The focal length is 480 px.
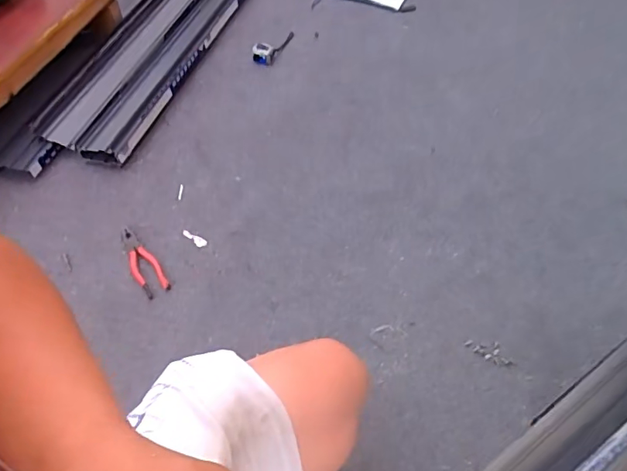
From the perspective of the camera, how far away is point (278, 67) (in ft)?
4.781

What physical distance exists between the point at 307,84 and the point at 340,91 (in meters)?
0.100

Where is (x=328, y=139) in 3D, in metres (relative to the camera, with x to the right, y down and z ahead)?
(0.039, -0.248, 1.244)

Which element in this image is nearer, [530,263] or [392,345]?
[392,345]

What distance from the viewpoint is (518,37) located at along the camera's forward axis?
5.066 feet

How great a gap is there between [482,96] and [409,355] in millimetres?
849

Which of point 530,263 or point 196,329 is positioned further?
point 530,263

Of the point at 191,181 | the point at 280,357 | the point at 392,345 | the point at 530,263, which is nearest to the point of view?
the point at 280,357

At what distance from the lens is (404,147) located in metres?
1.230

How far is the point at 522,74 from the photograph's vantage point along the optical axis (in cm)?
144.9

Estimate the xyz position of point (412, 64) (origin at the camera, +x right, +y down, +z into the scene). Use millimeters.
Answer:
(296, -513, 1453)

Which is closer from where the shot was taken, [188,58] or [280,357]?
[280,357]

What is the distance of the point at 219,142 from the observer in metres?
1.276

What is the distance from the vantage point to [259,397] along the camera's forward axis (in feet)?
1.753

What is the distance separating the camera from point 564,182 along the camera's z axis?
1.175 meters

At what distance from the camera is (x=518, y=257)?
3.427ft

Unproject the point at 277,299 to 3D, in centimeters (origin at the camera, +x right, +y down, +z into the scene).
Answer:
(-7.2, 12.8, 97.3)

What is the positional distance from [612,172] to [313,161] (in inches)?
29.10

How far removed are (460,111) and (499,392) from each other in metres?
0.789

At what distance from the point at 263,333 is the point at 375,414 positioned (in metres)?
0.263

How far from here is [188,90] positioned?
1.362 metres

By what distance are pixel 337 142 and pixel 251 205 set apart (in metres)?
0.293

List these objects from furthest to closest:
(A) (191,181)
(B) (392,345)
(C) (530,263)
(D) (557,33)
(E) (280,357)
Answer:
(D) (557,33)
(A) (191,181)
(C) (530,263)
(B) (392,345)
(E) (280,357)
